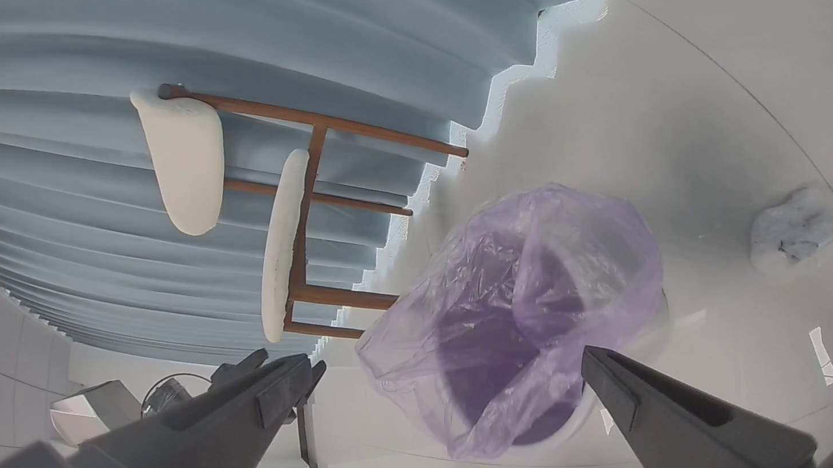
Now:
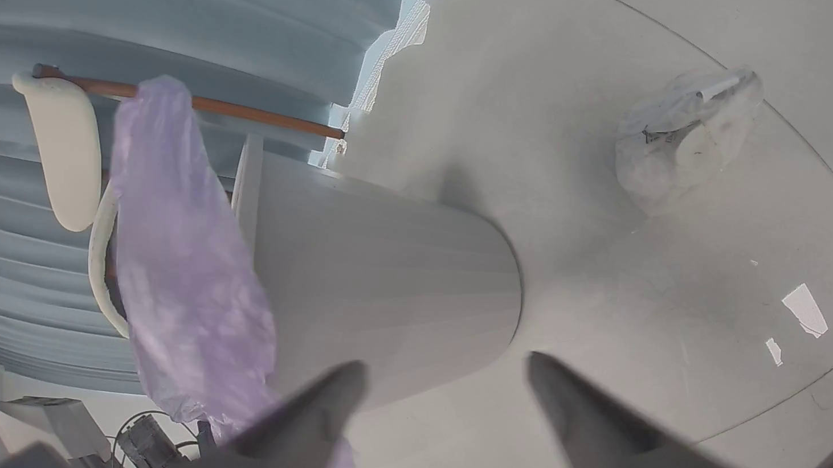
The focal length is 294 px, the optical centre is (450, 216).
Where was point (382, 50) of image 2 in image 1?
[509, 78]
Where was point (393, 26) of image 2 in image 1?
[529, 63]
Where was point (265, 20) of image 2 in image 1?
[404, 48]
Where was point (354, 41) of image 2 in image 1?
[484, 68]
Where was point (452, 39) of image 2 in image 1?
[598, 89]
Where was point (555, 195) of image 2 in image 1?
[698, 252]
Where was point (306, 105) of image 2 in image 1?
[435, 126]
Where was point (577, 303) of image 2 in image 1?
[706, 331]
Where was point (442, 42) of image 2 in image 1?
[587, 90]
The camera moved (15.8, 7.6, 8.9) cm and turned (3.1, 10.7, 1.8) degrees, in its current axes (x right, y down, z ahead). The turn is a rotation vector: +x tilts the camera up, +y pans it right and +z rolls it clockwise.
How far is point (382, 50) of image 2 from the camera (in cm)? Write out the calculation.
In image 1: (509, 78)
Lens distortion: too large to triangulate
Estimated depth ≈ 59.6 cm
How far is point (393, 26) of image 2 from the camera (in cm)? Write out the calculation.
In image 1: (529, 63)
Lens distortion: too large to triangulate
Estimated depth ≈ 52.7 cm
